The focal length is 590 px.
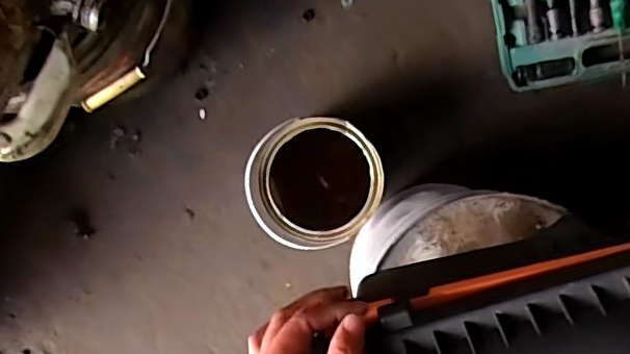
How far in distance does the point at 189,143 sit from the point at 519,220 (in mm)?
523

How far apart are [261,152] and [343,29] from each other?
268mm

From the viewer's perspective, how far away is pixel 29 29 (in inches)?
19.34

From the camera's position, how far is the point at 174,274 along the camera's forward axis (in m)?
0.933

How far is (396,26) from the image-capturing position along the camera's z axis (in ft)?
2.945

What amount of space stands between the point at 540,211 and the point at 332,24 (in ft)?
1.521

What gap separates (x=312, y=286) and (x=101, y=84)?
17.16 inches

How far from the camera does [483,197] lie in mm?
574

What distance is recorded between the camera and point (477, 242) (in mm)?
578

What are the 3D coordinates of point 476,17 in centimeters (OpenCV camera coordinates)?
(24.0, -23.7, 88.1)

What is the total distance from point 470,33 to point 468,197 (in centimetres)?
39.5

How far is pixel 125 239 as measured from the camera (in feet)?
3.018

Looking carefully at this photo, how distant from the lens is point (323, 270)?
0.924m

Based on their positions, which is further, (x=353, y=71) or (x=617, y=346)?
(x=353, y=71)

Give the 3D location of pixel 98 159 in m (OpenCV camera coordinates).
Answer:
(-0.328, -0.026, 0.898)

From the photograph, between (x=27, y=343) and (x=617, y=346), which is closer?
(x=617, y=346)

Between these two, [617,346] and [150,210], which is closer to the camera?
[617,346]

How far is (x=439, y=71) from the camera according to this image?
2.958ft

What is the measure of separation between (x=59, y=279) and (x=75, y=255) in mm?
46

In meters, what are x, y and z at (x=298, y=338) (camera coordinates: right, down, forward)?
(-0.010, 0.105, 0.385)

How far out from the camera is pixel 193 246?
3.057 ft
